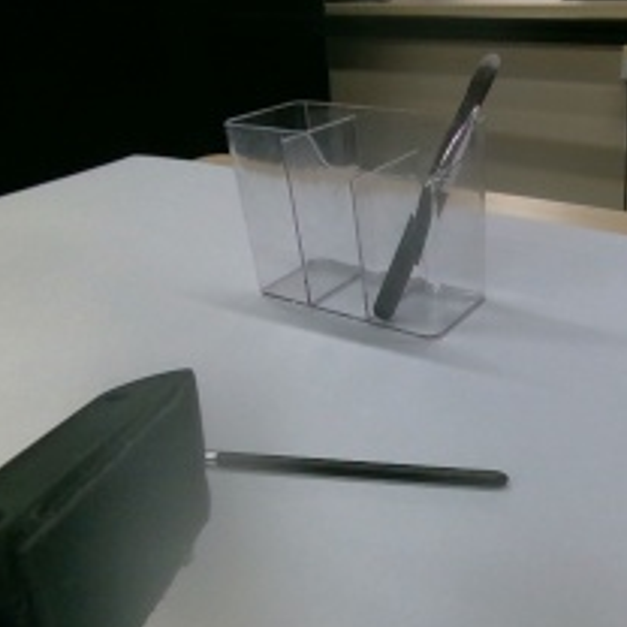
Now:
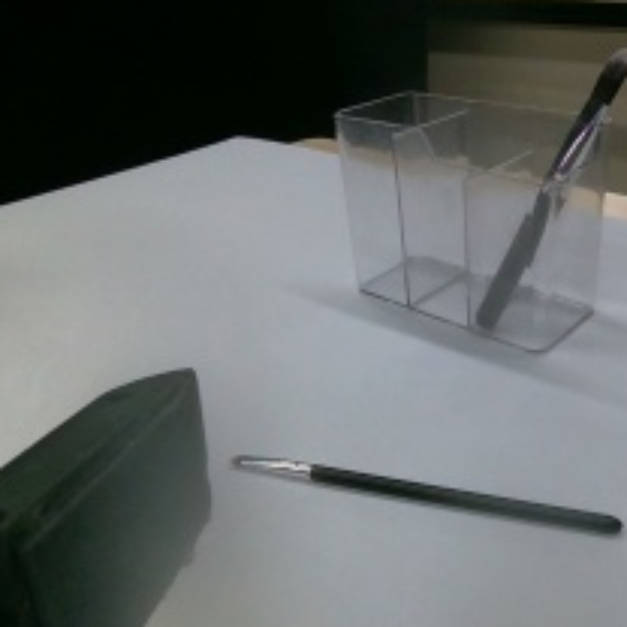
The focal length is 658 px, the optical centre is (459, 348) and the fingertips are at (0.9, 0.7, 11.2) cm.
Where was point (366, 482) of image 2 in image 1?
[280, 463]
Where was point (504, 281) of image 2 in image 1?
[397, 275]
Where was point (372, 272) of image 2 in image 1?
[273, 276]
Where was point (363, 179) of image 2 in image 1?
[256, 184]
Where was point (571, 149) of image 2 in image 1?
[449, 147]
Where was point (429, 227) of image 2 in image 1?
[323, 229]
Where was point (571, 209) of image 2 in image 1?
[454, 204]
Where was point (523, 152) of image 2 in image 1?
[406, 152]
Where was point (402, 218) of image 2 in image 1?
[297, 221]
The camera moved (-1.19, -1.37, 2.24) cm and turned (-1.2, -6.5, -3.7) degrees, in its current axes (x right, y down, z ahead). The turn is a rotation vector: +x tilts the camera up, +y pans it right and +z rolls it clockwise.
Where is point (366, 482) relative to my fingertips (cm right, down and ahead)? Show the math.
Match in image 1: (280, 463)
Lens distortion: small
Without the rotation = (280, 463) rotated by (1.2, 6.5, 3.7) degrees = (352, 437)
Shift in y = 437 - 482 = -45 px
Pixels from centre = 437 - 348 = 89 px
Depth = (focal length * move down - pixels from centre * move ahead) / shift = (658 * (-1.37) - 89 * 2.24) / (-45) = (-901.46 - 199.36) / (-45) = -1100.82 / (-45) = 24.5 cm
Right of the camera = (x - centre x) * depth / focal length = (366 - 459) * 24.5 / 658 = -3.5 cm
Down from the camera = (y - centre y) * depth / focal length = (482 - 348) * 24.5 / 658 = 5.0 cm
From the fingertips = (right, down, depth) - fingertips = (-3.5, 5.0, 24.5) - (0.9, 0.7, 11.2) = (-4.4, 4.3, 13.3) cm
Between the fingers? no
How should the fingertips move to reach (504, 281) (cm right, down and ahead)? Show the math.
Match in image 1: (397, 275)
Lens distortion: small
Without the rotation = (397, 275) rotated by (1.2, 6.5, 3.7) degrees = (477, 260)
Shift in x = 477 - 504 = -27 px
Pixels from centre = 477 - 459 = 18 px
Depth = (focal length * move right - pixels from centre * move ahead) / shift = (658 * (-1.19) - 18 * 2.24) / (-27) = (-783.02 - 40.32) / (-27) = -823.34 / (-27) = 30.5 cm
Right of the camera = (x - centre x) * depth / focal length = (504 - 459) * 30.5 / 658 = 2.1 cm
Down from the camera = (y - centre y) * depth / focal length = (281 - 348) * 30.5 / 658 = -3.1 cm
From the fingertips = (right, down, depth) - fingertips = (2.1, -3.1, 30.5) - (0.9, 0.7, 11.2) = (1.2, -3.8, 19.3) cm
Between the fingers? no
